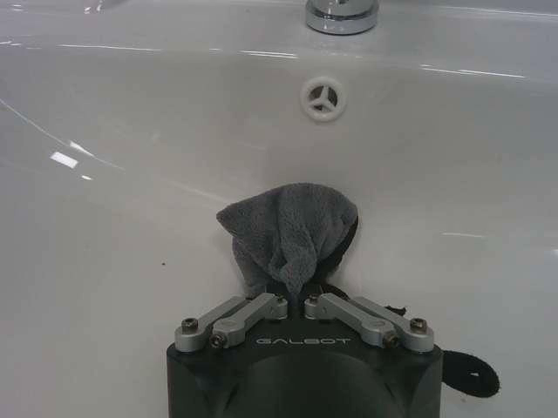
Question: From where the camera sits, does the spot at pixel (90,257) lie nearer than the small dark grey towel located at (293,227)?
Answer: nope

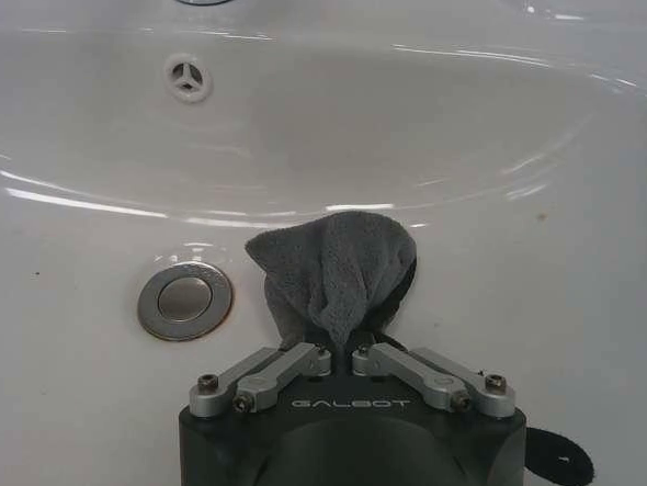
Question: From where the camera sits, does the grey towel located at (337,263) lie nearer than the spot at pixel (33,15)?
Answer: yep

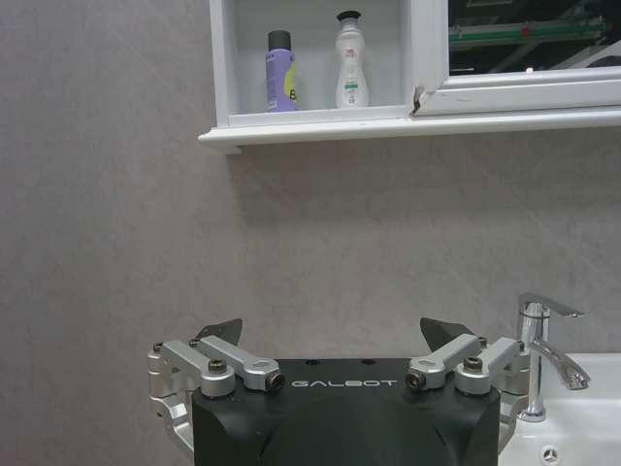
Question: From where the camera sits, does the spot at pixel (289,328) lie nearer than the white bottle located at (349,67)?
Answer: nope

